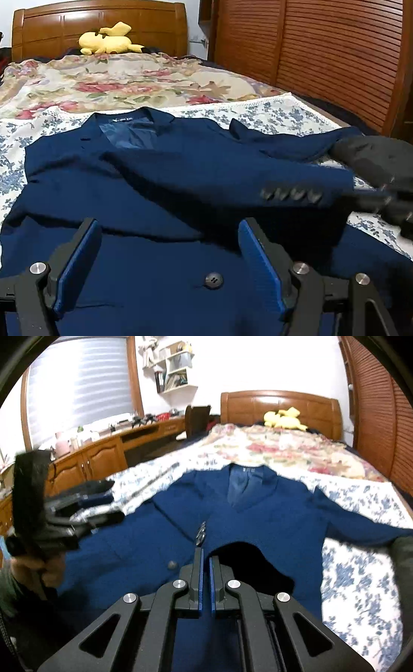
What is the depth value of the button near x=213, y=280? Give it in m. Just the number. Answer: 0.205
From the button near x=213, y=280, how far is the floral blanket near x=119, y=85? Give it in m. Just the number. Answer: 0.910
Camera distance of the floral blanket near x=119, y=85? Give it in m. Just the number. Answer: 0.894
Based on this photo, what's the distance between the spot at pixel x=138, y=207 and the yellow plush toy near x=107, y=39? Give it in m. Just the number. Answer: 1.468
